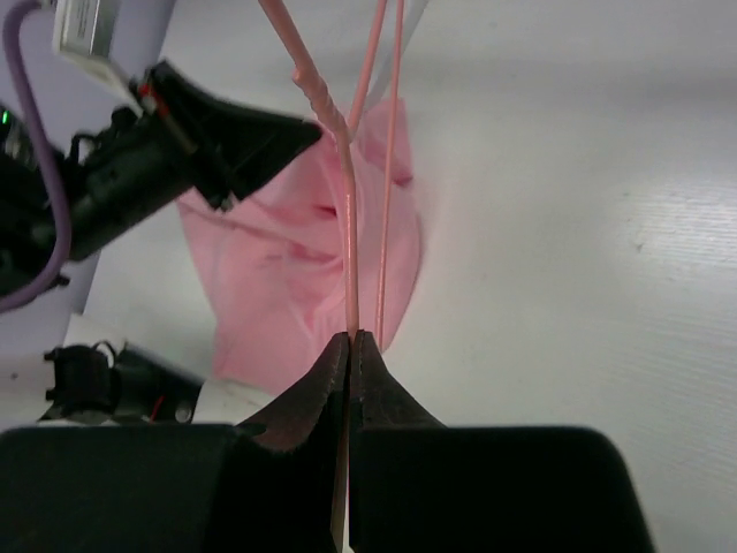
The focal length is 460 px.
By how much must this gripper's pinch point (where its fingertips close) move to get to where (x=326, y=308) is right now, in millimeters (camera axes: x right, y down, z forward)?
(-42, 11, 342)

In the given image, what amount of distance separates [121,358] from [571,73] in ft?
2.277

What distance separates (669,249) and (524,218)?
113 mm

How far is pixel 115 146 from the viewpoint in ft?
0.966

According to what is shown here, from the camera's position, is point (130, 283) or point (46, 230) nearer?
point (46, 230)

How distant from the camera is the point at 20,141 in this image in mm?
250

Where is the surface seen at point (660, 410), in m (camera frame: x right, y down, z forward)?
(0.208, 0.094, 0.324)

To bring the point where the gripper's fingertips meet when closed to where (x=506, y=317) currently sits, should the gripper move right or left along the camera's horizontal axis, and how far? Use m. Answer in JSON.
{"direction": "right", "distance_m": 0.122}

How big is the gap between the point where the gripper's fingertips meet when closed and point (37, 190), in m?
0.240

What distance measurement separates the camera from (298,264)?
1.728 feet

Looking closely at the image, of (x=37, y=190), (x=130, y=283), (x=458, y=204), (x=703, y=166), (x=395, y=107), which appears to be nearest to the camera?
(x=37, y=190)

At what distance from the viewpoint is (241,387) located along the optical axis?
1.787 ft

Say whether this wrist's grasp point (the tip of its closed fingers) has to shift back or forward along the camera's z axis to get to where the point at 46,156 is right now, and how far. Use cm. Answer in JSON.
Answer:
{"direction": "forward", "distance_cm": 11.1}

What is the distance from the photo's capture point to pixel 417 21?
501mm

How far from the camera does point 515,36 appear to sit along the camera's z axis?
438 mm

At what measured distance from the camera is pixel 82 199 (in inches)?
11.69

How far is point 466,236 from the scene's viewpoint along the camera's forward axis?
428mm

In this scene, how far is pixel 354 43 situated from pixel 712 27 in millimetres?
362

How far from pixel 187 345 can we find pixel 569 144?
0.521m

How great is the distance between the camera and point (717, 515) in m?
0.297

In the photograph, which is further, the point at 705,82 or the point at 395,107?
the point at 395,107

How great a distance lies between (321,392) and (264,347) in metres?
0.451

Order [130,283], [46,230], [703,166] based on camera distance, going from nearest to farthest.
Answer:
[46,230] → [703,166] → [130,283]

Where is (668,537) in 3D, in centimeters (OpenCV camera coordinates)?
(20.4, 17.6, 30.8)

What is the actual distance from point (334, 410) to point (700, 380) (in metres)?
0.333

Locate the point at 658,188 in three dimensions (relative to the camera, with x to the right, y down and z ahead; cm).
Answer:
(22.3, -7.1, 35.0)
